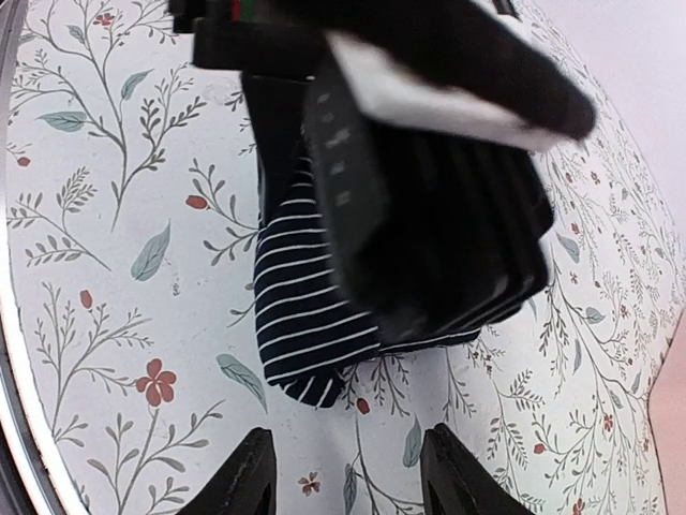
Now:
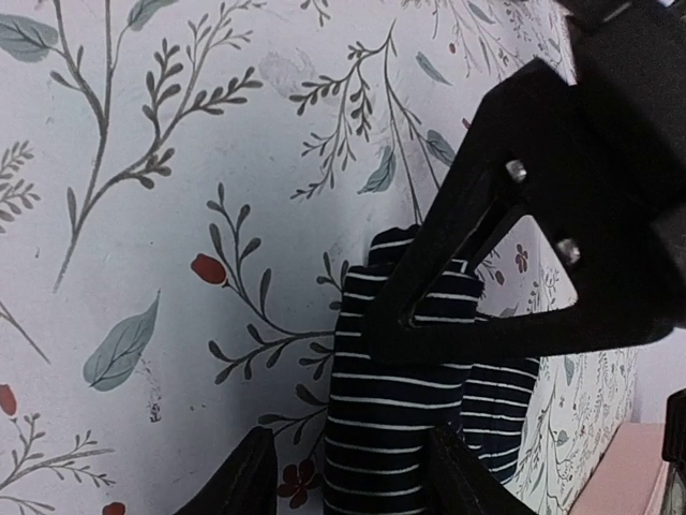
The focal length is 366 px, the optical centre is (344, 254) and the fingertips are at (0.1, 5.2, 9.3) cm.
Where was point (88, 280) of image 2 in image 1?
[129, 222]
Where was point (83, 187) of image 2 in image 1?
[119, 179]
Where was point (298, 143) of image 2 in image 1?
[236, 125]
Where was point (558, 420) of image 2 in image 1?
[578, 296]
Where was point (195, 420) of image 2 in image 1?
[201, 291]
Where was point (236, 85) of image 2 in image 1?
[191, 108]
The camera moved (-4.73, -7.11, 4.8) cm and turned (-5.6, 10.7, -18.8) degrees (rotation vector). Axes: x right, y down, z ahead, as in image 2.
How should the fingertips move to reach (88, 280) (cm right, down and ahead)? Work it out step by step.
In image 1: (129, 222)
Lens distortion: too large to triangulate
Estimated depth ~ 7.8 cm
Right of the camera ~ -6.6 cm
Down from the camera ~ 0.7 cm
From the fingertips = (right, down, depth) - fingertips = (-6.6, 0.7, 7.8) - (0.1, 5.2, 9.3) = (-6.7, -4.5, -1.5) cm
Would the fingertips close on that exact spot? no
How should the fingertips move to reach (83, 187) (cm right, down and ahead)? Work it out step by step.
In image 1: (119, 179)
Lens distortion: too large to triangulate
Estimated depth ~ 7.9 cm
Right of the camera ~ -6.9 cm
Down from the camera ~ -1.8 cm
From the fingertips = (right, down, depth) - fingertips = (-6.9, -1.8, 7.9) - (0.1, 5.2, 9.3) = (-7.0, -7.0, -1.4) cm
Would the fingertips close on that exact spot? no
